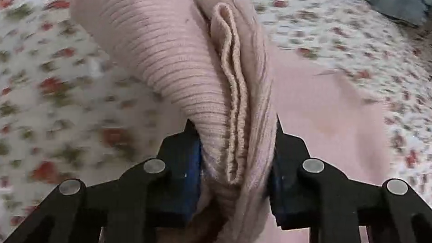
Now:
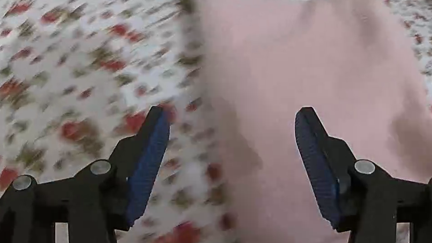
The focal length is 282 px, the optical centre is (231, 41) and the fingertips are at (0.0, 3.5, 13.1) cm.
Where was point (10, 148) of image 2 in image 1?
[49, 143]
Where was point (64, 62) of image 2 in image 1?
[106, 70]
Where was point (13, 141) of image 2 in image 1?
[53, 137]
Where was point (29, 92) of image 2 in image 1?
[72, 93]
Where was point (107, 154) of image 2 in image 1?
[151, 156]
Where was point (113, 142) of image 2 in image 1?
[151, 148]
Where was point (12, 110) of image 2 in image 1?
[54, 108]
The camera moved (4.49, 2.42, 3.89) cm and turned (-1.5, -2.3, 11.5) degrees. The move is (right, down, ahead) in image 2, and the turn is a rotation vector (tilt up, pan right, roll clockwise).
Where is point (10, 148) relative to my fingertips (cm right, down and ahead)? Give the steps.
In image 1: (49, 143)
Lens distortion: too large to triangulate
Depth ≈ 14.9 cm
Right of the camera ≈ -16.5 cm
Down from the camera ≈ 7.9 cm
From the fingertips = (right, down, depth) - fingertips = (-16.5, 7.9, 14.9) - (0.0, 3.5, 13.1) = (-16.5, 4.4, 1.8) cm
Would the fingertips close on that exact spot? no
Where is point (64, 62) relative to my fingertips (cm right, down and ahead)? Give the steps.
In image 1: (106, 70)
Lens distortion: too large to triangulate
Depth ≈ 21.2 cm
Right of the camera ≈ -14.5 cm
Down from the camera ≈ 1.7 cm
From the fingertips = (right, down, depth) - fingertips = (-14.5, 1.7, 21.2) - (0.0, 3.5, 13.1) = (-14.5, -1.8, 8.1) cm
Would the fingertips close on that exact spot? no
